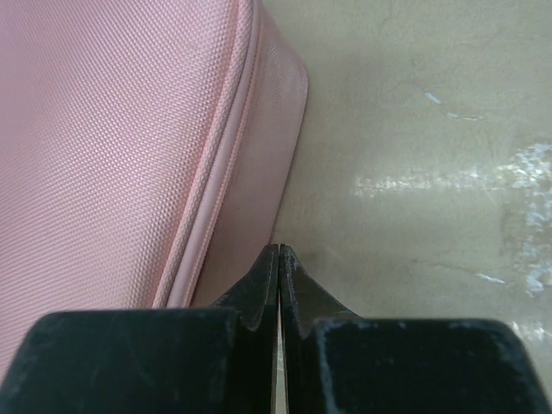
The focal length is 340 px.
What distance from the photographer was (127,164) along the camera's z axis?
122 mm

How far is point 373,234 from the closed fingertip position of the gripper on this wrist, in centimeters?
6.6

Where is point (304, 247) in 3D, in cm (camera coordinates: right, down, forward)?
(1.3, 2.1, 20.3)

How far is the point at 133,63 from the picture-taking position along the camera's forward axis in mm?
123

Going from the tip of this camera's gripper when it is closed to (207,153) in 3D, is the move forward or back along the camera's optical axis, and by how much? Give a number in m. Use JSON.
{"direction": "back", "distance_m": 0.031}

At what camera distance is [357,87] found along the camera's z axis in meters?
0.195

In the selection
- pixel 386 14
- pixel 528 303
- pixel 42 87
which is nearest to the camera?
pixel 42 87

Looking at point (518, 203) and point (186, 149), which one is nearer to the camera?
point (186, 149)

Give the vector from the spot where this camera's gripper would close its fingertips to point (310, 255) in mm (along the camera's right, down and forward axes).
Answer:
(17, 8, 52)

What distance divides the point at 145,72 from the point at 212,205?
0.177ft

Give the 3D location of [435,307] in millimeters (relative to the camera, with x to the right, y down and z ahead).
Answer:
(81, 50, 179)

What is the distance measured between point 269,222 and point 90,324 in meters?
0.163

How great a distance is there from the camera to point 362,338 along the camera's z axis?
0.106ft

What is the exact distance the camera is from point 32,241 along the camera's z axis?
0.136 meters

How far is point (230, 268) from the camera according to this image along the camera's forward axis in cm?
16.1

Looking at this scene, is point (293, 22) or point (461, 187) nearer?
point (461, 187)

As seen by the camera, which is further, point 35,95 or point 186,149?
point 35,95

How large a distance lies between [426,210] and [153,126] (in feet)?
0.462

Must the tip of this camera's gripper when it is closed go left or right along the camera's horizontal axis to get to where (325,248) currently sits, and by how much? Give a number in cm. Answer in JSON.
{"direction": "right", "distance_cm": 2.6}

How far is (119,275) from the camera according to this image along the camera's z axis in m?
0.122

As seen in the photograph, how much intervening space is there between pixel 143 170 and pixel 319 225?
0.109 meters

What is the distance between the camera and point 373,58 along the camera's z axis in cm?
19.3

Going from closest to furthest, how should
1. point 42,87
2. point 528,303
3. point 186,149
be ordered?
point 186,149
point 42,87
point 528,303

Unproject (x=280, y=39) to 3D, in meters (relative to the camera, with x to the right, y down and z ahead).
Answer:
(-0.001, -0.078, 0.151)

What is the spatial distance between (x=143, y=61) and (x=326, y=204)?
0.119 m

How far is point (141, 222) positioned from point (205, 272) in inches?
1.32

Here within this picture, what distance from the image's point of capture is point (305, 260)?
0.662 feet
